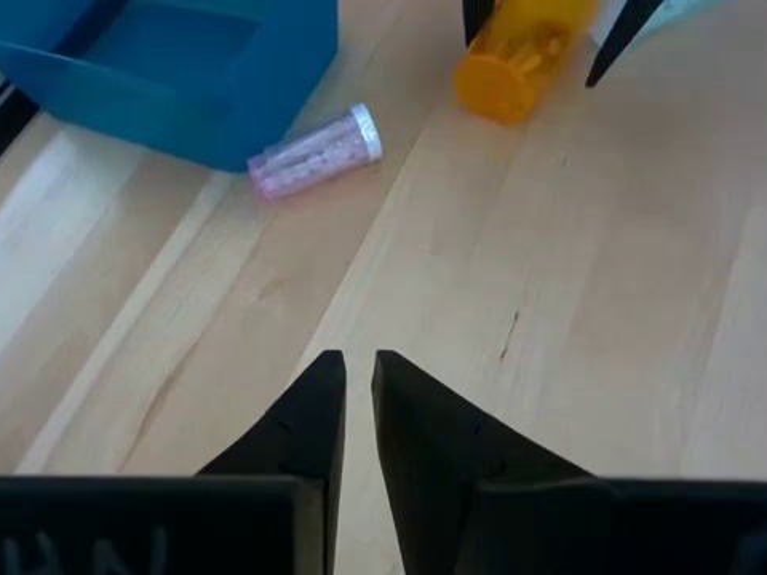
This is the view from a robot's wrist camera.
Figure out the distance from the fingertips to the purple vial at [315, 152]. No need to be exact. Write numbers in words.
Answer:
sixteen centimetres
